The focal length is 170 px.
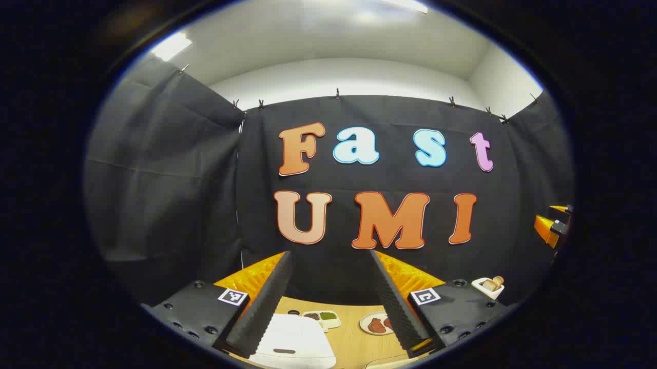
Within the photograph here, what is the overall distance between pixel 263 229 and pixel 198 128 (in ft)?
2.598

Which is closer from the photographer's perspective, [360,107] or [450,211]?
[450,211]

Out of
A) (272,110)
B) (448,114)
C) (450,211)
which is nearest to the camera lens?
(450,211)

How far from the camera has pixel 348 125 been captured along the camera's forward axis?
2.873 feet

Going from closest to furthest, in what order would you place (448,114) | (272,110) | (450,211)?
1. (450,211)
2. (448,114)
3. (272,110)

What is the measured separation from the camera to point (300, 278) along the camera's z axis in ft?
2.649

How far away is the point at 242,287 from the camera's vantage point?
0.269ft

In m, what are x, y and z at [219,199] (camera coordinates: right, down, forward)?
(-0.632, 0.091, 0.790)

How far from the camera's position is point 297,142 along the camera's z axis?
923mm

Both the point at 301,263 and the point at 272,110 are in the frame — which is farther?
the point at 272,110

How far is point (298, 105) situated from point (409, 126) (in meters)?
0.726

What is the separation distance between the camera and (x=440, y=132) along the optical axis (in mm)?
741

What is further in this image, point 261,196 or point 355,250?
point 261,196

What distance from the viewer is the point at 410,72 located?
1201 mm

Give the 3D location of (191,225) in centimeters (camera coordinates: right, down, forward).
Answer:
(-66.7, 21.8, 56.5)

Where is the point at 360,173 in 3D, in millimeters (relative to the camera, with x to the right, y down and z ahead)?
(154, -66, 805)

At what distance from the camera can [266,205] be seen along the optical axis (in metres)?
0.921

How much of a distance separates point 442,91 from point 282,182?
1810 millimetres

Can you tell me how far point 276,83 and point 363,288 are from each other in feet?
6.619

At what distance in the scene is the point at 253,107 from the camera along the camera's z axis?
107.7 centimetres

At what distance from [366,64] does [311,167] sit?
1.505 metres

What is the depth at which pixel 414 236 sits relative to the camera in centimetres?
68.3

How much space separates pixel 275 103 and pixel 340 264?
129.3cm
